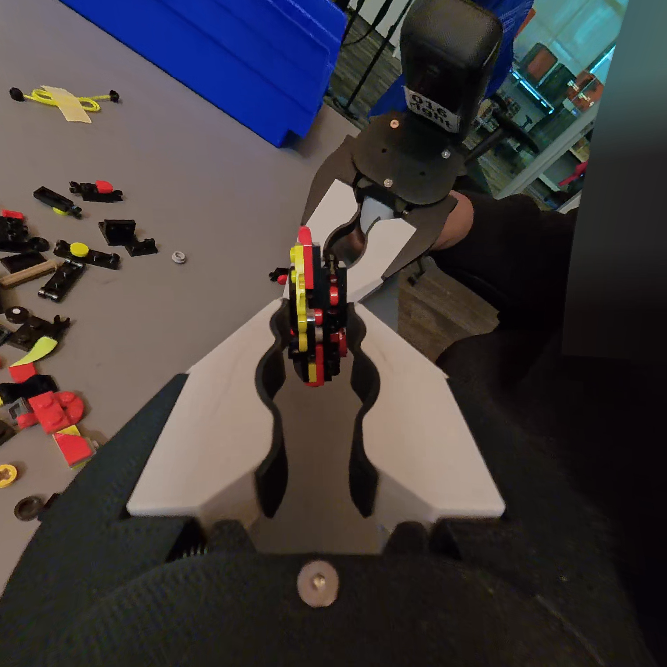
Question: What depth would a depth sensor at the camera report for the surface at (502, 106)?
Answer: The depth is 177.7 cm.

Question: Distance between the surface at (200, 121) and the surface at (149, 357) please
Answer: Straight line: 25.6 cm.

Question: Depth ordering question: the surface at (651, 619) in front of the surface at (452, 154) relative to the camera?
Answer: yes

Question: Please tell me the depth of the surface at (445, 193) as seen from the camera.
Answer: Its depth is about 23.4 cm.

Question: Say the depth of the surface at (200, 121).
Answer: I'd estimate 32.7 cm.

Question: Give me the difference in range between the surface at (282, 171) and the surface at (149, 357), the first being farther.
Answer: It's 18.0 cm farther away.

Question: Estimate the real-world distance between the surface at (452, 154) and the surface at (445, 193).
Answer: Approximately 2.7 cm.

